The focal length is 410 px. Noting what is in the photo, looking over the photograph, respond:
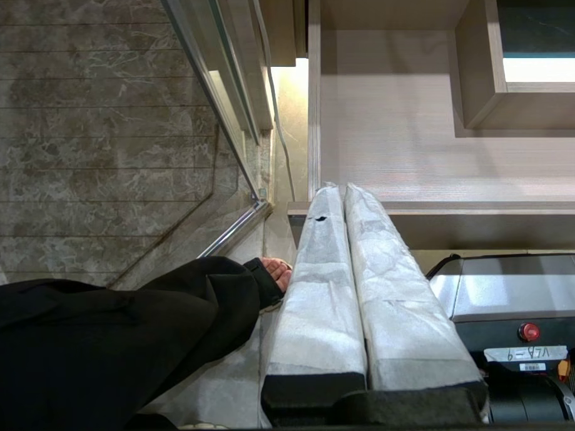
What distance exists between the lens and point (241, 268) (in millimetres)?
713

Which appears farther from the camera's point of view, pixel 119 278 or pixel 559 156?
pixel 119 278

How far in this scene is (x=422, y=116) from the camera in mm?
611

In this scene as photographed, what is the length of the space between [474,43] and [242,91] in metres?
0.345

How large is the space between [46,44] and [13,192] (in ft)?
1.163

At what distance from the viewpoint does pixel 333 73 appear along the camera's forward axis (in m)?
0.636

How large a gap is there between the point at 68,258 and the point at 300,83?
592 millimetres

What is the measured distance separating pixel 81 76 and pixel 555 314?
1008 millimetres

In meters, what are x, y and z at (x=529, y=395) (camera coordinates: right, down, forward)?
(0.324, 0.242, 0.527)

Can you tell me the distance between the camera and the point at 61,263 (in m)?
0.800

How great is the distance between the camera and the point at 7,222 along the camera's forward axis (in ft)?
2.715

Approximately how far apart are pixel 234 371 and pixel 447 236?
47.9cm

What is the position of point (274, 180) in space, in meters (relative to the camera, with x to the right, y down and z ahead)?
(-0.027, -0.072, 0.831)

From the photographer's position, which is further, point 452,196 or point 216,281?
point 216,281

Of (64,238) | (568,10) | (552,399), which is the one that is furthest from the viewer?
(64,238)

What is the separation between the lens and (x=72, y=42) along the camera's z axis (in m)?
0.933

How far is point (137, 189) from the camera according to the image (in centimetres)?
83.2

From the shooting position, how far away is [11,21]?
0.962 meters

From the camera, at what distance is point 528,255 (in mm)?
568

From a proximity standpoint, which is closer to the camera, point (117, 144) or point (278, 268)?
point (278, 268)

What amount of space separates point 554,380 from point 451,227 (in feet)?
0.953

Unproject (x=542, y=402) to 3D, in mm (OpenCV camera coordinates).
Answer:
(338, 249, 521)

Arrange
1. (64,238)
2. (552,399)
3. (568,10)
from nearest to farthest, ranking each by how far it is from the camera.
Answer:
1. (552,399)
2. (568,10)
3. (64,238)
